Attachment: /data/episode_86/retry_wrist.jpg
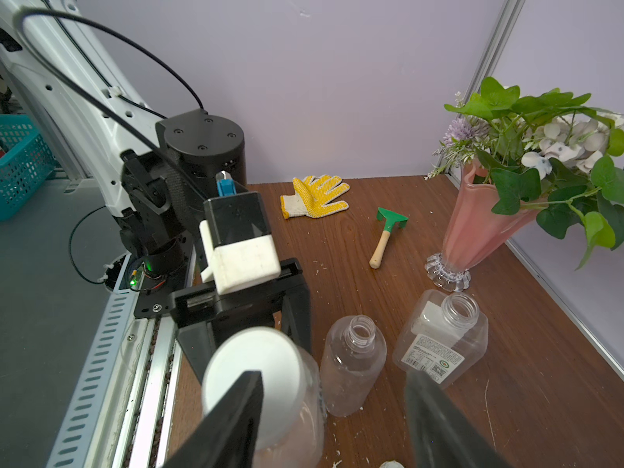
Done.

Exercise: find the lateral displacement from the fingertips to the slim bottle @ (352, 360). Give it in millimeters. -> right 30
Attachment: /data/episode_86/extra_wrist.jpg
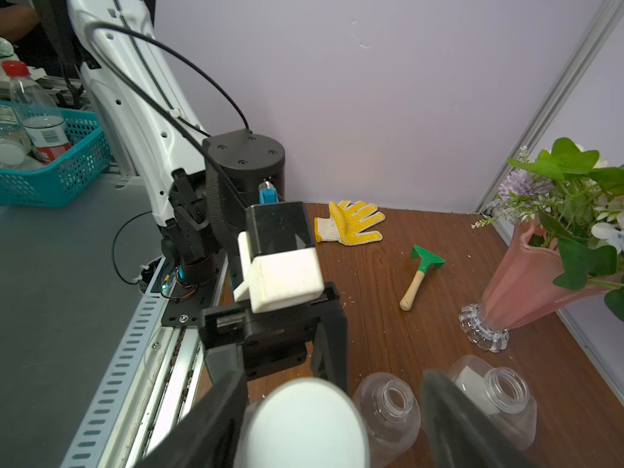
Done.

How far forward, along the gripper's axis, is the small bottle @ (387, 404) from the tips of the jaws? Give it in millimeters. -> 97
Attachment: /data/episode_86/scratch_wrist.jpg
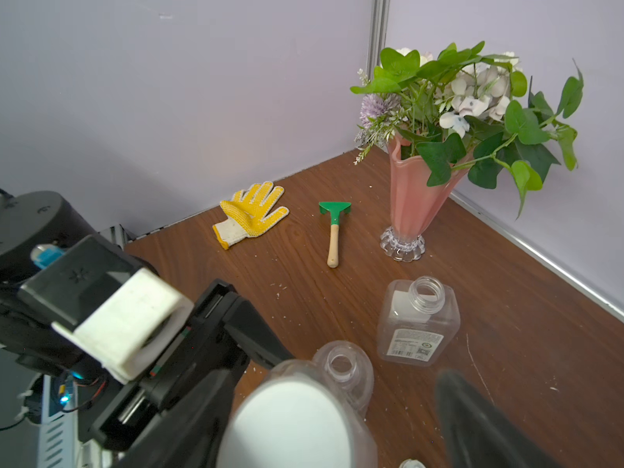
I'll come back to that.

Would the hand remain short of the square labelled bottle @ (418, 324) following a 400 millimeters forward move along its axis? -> No.
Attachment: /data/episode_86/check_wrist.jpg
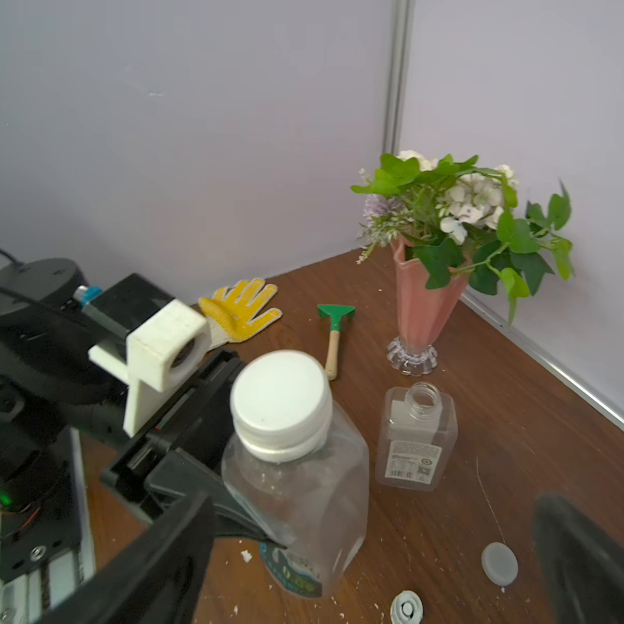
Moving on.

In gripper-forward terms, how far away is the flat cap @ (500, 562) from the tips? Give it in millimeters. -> 194
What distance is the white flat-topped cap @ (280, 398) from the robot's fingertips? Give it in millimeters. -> 59
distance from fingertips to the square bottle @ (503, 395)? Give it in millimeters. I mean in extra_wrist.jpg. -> 294
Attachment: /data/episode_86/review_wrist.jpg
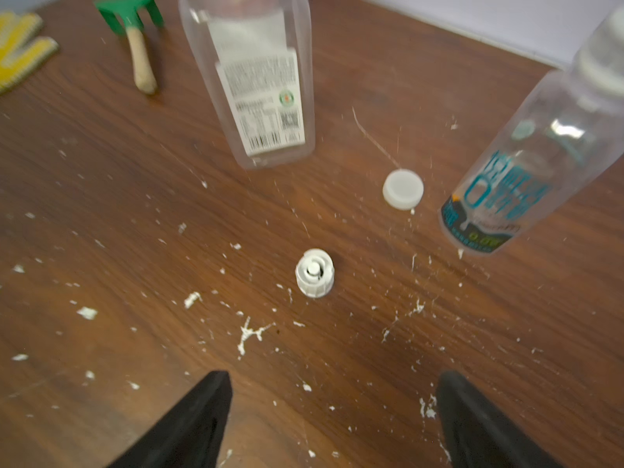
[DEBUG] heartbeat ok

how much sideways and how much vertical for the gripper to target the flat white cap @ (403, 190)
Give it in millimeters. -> right 86, up 2
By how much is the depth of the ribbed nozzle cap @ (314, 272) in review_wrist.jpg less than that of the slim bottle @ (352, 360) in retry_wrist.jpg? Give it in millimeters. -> 55
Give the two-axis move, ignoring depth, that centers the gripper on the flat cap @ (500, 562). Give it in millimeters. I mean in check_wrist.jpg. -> right 170, down 352
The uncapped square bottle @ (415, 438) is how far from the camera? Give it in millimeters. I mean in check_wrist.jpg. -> 403
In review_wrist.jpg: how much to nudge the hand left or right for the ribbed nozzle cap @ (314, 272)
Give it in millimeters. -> left 8
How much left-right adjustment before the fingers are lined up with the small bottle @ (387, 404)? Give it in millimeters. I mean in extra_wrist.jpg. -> right 61
